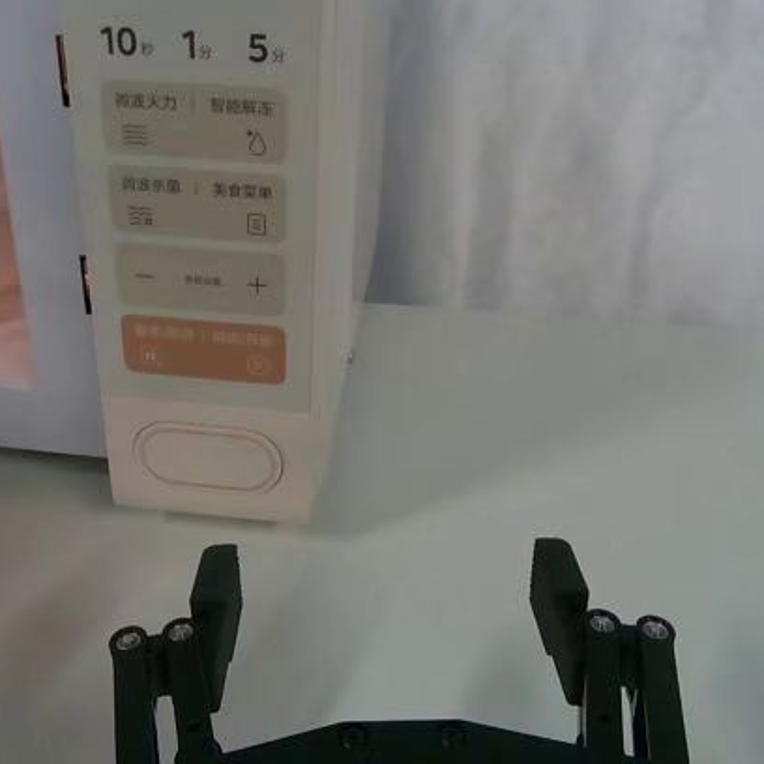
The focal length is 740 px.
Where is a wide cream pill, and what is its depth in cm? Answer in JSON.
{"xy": [208, 463], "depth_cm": 28.1}
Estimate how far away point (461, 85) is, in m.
0.540
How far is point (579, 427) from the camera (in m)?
0.388
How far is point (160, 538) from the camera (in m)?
0.298
